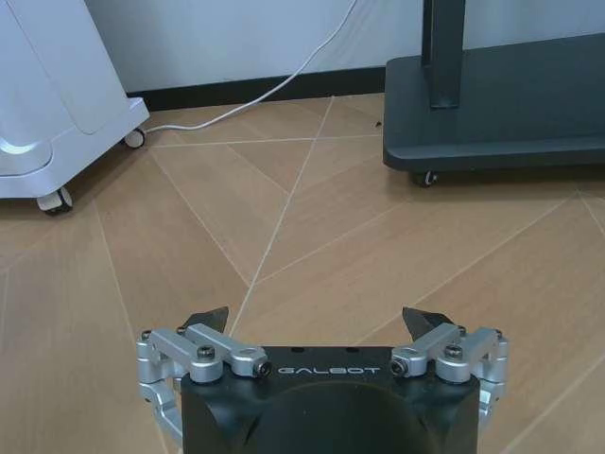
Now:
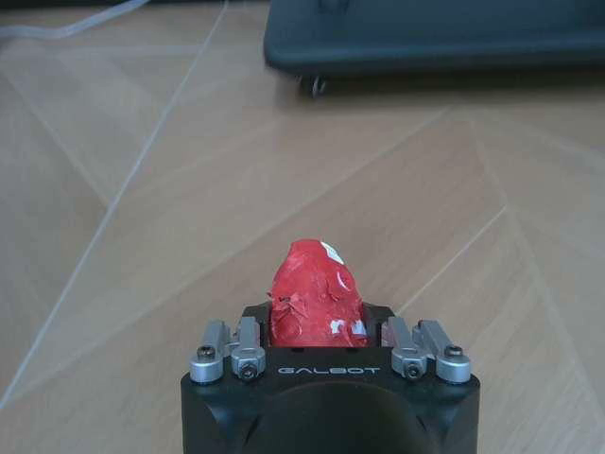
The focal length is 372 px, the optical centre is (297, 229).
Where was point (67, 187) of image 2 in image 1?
[211, 265]
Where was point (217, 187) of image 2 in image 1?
[342, 273]
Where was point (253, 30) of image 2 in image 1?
[360, 121]
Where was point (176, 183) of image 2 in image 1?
[304, 267]
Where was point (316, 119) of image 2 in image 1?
[429, 208]
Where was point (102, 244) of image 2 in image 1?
[244, 321]
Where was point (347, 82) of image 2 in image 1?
[456, 172]
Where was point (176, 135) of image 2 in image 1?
[300, 221]
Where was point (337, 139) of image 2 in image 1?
[453, 229]
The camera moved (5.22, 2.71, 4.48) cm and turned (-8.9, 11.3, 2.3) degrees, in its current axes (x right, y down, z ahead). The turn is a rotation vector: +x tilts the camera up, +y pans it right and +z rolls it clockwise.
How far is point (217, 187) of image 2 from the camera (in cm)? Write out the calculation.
In image 1: (342, 273)
Lens distortion: small
With the camera's turn undone = (342, 273) rotated by (8.9, -11.3, -2.3) degrees = (269, 214)
Disparity in x = 269 − 217 = 52 px
Pixels from centre = 269 − 297 = -28 px
Depth = (focal length × move right − pixels from centre × move ahead) ÷ disparity = (372 × 5.22 − (-28) × 4.48) ÷ 52 = (1941.84 − (-125.44)) ÷ 52 = 2067.28 ÷ 52 = 39.8 cm
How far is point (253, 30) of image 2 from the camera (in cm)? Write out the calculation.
In image 1: (360, 121)
Lens distortion: small
With the camera's turn undone = (360, 121) rotated by (8.9, -11.3, -2.3) degrees = (282, 55)
Disparity in x = 282 − 253 = 29 px
Pixels from centre = 282 − 297 = -15 px
Depth = (focal length × move right − pixels from centre × move ahead) ÷ disparity = (372 × 5.22 − (-15) × 4.48) ÷ 29 = (1941.84 − (-67.2)) ÷ 29 = 2009.04 ÷ 29 = 69.3 cm
